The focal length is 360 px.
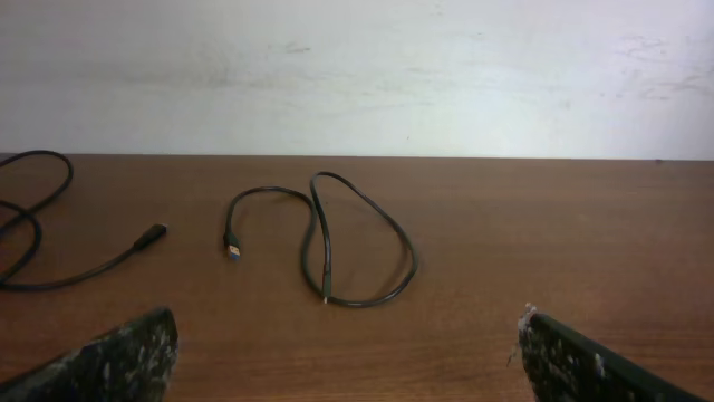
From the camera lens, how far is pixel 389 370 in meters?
0.279

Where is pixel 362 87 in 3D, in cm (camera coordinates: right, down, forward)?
(0.6, -18.3, 58.1)

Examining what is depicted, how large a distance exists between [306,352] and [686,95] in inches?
29.66

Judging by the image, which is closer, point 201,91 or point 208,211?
point 208,211

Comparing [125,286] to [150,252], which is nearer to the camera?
[125,286]

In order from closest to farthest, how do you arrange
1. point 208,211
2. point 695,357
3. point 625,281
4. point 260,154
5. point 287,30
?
1. point 695,357
2. point 625,281
3. point 208,211
4. point 287,30
5. point 260,154

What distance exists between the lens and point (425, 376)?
275 millimetres

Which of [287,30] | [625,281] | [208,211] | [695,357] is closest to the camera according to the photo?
[695,357]

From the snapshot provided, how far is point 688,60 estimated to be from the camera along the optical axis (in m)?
0.589

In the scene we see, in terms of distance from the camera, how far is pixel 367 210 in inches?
18.99

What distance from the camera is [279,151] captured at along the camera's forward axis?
0.627m

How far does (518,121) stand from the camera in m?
0.623

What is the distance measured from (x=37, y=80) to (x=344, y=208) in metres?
0.514

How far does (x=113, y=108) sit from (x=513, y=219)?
0.630 metres

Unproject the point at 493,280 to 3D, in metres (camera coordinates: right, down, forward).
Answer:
(0.139, 0.081, 0.372)

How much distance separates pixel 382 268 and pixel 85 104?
1.781ft

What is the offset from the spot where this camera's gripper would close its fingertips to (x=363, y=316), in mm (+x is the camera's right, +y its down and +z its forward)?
(5, 69, 230)

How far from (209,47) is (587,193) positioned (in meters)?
0.614

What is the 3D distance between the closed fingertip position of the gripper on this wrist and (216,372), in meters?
0.227

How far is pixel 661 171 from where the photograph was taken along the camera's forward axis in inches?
24.85

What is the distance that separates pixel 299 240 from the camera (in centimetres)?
41.7

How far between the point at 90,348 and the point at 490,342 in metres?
0.301

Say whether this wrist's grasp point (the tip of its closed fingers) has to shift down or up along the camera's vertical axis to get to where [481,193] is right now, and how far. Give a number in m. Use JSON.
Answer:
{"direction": "up", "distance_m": 0.045}

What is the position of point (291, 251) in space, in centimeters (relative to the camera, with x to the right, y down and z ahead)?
(-7.3, 5.5, 40.1)

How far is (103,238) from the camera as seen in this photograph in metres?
0.407

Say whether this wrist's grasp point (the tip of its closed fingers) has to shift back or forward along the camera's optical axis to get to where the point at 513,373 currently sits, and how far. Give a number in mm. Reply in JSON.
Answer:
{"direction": "forward", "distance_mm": 185}

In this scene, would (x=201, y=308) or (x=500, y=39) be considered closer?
(x=201, y=308)
